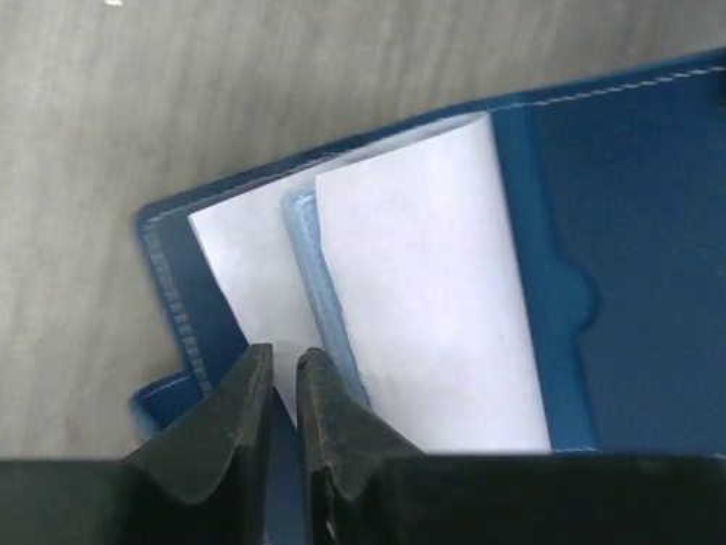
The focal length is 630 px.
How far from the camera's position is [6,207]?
0.134 metres

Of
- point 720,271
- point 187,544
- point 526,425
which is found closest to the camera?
point 187,544

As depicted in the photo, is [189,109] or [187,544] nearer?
[187,544]

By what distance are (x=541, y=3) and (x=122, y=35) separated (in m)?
0.103

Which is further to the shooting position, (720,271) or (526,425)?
(526,425)

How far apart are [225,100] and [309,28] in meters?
0.026

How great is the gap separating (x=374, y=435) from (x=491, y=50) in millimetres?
111

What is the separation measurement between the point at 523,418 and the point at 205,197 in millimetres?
95

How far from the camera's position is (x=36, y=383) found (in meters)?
0.143

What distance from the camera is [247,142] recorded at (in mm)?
148

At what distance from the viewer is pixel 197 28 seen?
0.140 metres

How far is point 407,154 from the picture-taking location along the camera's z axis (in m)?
0.138

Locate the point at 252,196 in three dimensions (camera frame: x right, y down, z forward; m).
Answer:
(-0.025, -0.017, 0.143)

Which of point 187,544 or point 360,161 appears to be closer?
point 187,544

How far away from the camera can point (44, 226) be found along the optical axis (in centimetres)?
13.7

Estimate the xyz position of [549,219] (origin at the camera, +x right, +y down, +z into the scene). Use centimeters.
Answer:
(4.1, -1.2, 14.4)

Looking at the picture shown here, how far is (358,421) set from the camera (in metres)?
0.096

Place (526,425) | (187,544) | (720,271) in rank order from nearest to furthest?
(187,544) < (720,271) < (526,425)

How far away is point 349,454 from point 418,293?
66 millimetres

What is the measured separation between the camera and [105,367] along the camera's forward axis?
0.147 meters

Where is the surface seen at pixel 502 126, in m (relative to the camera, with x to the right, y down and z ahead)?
(0.030, -0.031, 0.140)

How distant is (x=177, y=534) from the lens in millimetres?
45

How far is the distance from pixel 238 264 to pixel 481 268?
5.6 centimetres
